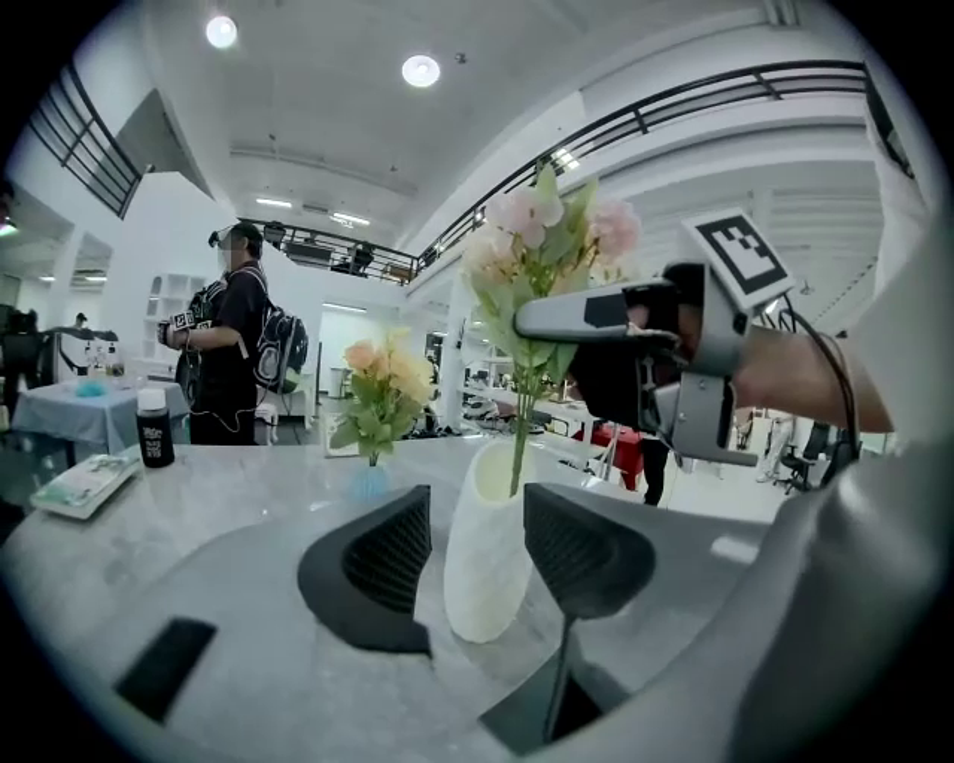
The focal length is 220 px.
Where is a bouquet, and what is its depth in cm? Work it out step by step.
Location: (389, 377)
Opposite edges: (353, 392), (423, 404)
Apparent size = sqrt((423 - 353)^2 + (404 - 392)^2) = 71 px
Physical size: about 9.9 cm
Distance = focal length * physical size / apparent size = 220 * 9.9 / 71 = 30.7 cm
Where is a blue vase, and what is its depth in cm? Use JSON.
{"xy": [368, 483], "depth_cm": 25.6}
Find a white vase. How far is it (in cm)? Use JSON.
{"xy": [488, 565], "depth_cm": 13.7}
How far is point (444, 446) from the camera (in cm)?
73.0
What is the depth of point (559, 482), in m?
0.519
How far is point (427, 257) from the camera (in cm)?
497.1
